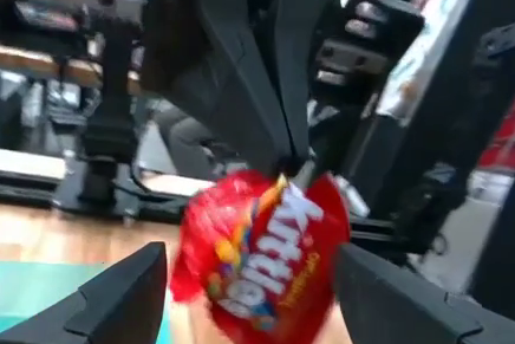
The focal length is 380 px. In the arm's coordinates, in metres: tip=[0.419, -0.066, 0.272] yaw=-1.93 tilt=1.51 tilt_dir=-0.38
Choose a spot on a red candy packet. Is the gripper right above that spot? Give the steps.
Red candy packet: pixel (266, 229)
Where the gripper would land: (255, 262)
Gap right in the image ≈ 0.001 m
Gap up in the image ≈ 0.001 m
Image right, in the arm's axes = (cos(yaw), sin(yaw)) = (cos(-1.93), sin(-1.93)) = (-0.352, -0.936)
Image up, in the arm's axes = (-sin(yaw), cos(yaw)) = (0.936, -0.352)
Move = gap right · image right + gap up · image up = 0.001 · (-0.352, -0.936) + 0.001 · (0.936, -0.352) = (0.001, -0.001) m
New position = tip + move = (0.419, -0.066) + (0.001, -0.001) = (0.420, -0.067) m
Distance to move = √(0.001² + (-0.001)²) = 0.001 m
Lined up (within 0.02 m)? 0.001 < 0.02, so yes
